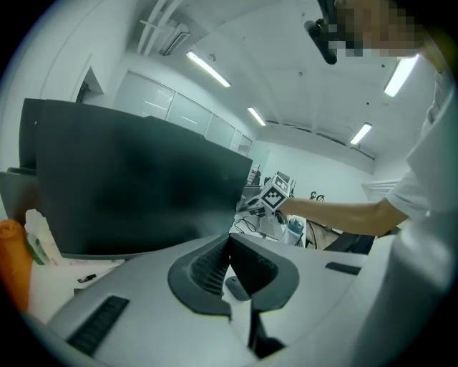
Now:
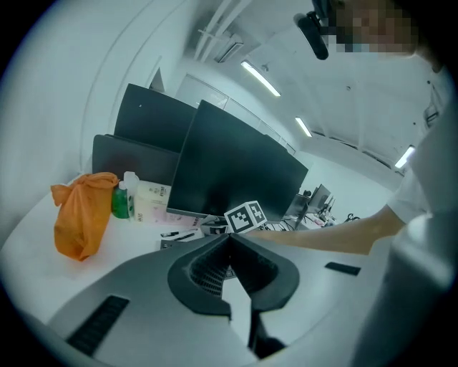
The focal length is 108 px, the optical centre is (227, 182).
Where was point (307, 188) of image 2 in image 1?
[267, 175]
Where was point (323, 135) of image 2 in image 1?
[276, 122]
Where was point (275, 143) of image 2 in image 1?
[173, 128]
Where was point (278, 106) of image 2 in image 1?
[228, 97]
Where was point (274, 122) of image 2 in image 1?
[227, 115]
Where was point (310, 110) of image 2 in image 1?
[262, 100]
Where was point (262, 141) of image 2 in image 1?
[143, 129]
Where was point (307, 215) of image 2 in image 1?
hidden
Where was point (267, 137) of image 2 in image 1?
[153, 119]
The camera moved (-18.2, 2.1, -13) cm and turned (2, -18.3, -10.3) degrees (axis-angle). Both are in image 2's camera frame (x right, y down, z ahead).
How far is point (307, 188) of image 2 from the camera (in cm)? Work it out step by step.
In image 1: (267, 175)
Lens distortion: too large to triangulate
Depth ≈ 386.8 cm
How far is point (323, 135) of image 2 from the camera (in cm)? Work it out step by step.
In image 1: (276, 122)
Lens distortion: too large to triangulate
Depth ≈ 354.2 cm
